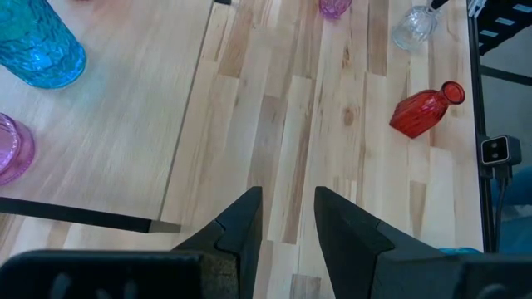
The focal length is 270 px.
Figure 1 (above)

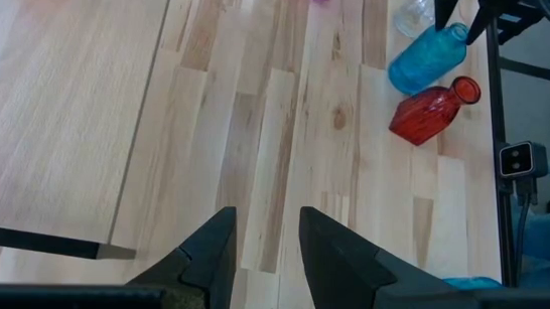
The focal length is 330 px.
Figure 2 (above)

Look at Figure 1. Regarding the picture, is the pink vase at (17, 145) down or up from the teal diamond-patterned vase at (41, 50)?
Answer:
down
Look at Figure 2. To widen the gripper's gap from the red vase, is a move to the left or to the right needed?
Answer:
left
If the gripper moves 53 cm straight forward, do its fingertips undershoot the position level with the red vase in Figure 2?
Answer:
no
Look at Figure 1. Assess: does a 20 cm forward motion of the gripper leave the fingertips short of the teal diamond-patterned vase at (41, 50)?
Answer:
no
